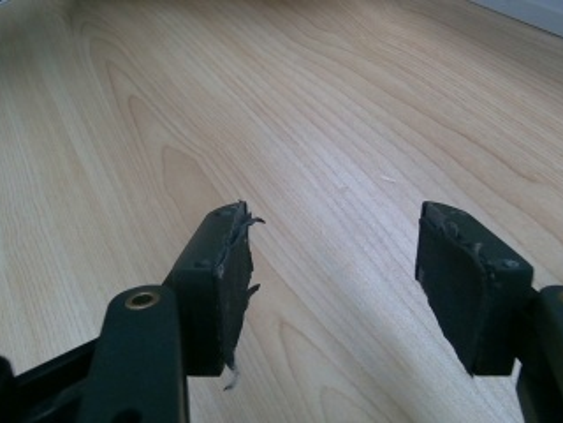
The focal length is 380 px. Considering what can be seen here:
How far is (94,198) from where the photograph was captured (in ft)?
0.726

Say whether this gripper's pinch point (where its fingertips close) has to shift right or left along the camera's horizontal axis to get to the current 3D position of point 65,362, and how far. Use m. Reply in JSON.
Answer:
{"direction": "left", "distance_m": 0.052}

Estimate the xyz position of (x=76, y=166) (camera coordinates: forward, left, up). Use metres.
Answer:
(0.238, 0.123, 0.027)

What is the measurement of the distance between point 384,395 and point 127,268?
0.132 metres

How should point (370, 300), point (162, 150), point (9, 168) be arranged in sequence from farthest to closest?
point (9, 168) > point (162, 150) > point (370, 300)

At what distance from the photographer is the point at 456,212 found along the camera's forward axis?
89 mm

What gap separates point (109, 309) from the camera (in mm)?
67

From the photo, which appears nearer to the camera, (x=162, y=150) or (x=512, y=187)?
(x=512, y=187)

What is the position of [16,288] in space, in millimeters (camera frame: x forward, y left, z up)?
(202, 135, -39)

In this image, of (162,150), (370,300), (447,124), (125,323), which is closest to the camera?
(125,323)

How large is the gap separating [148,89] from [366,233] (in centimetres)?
17.9

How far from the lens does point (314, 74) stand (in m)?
0.232

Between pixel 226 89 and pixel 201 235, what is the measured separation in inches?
7.08

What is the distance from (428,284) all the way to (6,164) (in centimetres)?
27.0

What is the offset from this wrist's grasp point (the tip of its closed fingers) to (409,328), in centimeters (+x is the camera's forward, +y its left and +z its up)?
(3.7, -3.5, -4.0)

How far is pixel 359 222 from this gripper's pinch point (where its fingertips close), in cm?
6.8

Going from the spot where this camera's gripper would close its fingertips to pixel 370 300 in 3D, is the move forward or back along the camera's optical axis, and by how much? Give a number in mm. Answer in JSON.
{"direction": "forward", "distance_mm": 46}

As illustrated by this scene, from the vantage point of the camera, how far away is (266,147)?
0.211m

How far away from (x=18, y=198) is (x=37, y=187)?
1.2 centimetres

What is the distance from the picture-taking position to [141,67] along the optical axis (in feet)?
0.897

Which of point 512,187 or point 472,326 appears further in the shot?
point 512,187

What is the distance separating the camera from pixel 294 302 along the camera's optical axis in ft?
0.539

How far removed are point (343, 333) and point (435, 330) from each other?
36mm

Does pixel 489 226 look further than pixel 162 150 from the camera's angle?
No

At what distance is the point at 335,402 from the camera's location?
14.2 cm

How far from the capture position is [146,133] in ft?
0.782

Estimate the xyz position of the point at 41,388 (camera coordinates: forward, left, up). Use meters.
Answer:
(0.065, 0.039, -0.029)
